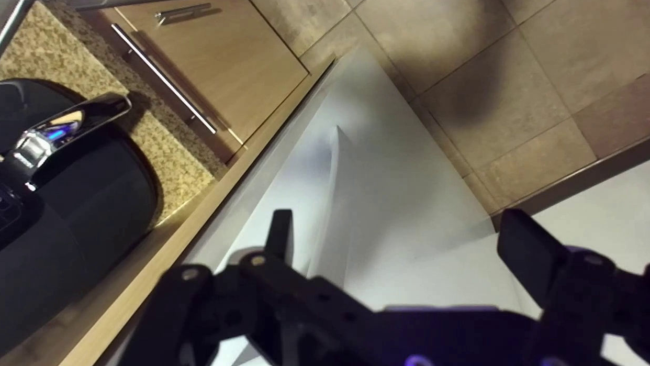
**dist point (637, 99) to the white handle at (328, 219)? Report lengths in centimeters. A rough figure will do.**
118 centimeters

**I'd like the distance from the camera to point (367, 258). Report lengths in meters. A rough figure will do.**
0.46 meters

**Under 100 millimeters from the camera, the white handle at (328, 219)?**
no

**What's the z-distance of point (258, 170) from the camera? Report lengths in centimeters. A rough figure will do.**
46 centimeters

